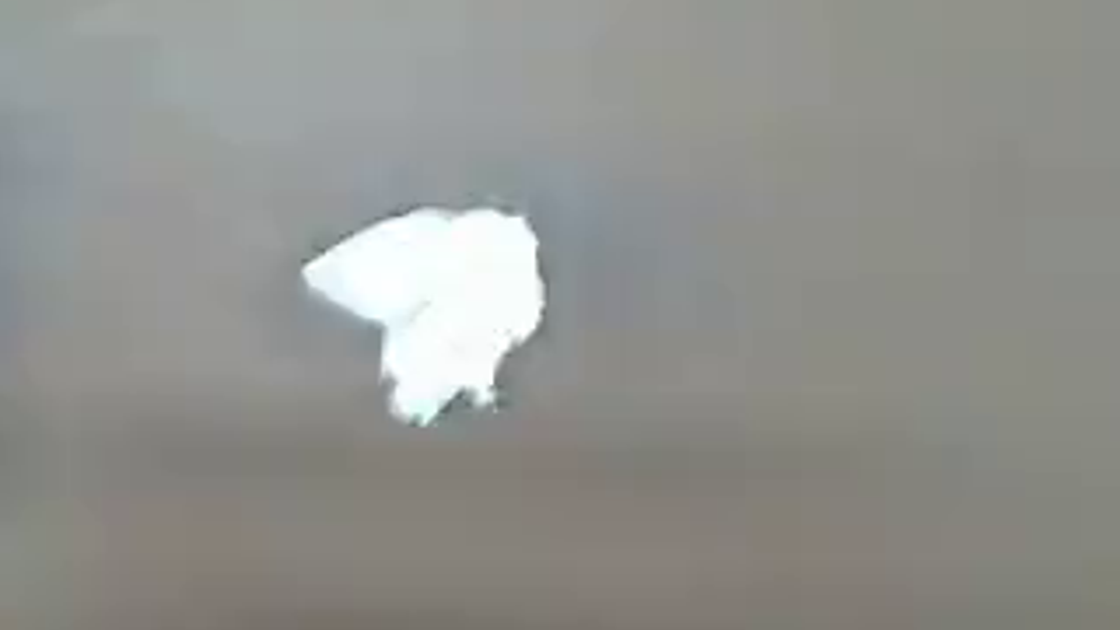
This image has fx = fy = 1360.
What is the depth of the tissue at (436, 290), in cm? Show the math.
True size ≈ 7.8 cm
Opposite edges: (395, 216), (495, 396)
Size in the image = √((495 − 395)² + (396 − 216)²) = 206 px
Distance = focal length × true size / size in the image = 1360 × 7.8 / 206 = 51.5 cm
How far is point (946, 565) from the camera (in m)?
0.538
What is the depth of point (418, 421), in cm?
52.4
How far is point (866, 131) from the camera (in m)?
0.510
